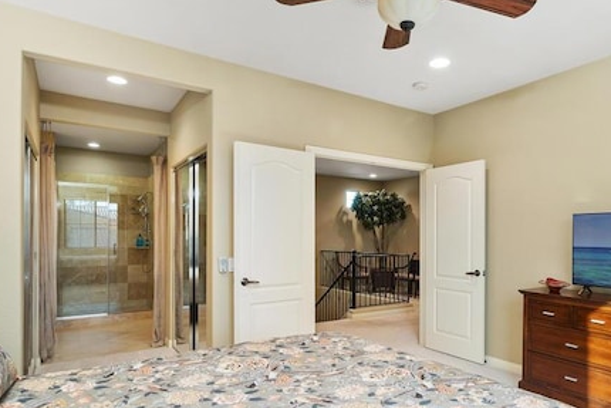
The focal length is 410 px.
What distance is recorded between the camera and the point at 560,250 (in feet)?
11.2

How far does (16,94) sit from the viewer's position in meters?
2.86

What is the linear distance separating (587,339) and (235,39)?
3.44 meters

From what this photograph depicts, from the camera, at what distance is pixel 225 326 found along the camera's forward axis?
11.2 ft

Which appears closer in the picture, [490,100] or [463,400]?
[463,400]

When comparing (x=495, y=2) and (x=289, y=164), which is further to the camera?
(x=289, y=164)

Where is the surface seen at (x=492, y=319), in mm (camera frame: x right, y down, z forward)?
(1929, 1187, 3939)

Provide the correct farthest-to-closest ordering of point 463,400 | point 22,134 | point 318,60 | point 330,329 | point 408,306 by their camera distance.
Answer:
point 408,306, point 330,329, point 318,60, point 22,134, point 463,400

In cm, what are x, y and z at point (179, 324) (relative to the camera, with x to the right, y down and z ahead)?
(-140, 137, 465)

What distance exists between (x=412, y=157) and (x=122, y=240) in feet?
15.8

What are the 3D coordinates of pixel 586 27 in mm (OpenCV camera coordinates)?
(1945, -1212, 2729)

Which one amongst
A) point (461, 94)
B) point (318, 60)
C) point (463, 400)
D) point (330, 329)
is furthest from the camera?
point (330, 329)

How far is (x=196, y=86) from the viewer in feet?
11.4

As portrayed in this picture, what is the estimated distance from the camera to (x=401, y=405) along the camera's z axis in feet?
4.45

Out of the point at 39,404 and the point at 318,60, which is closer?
the point at 39,404

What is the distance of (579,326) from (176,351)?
3.89 meters

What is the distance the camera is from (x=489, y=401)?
1.35 m

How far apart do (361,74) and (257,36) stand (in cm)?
104

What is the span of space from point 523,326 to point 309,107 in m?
2.79

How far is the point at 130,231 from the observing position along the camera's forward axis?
687 cm

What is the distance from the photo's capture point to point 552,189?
139 inches

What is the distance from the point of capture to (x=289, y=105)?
3.88 m

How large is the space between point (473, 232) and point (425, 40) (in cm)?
201
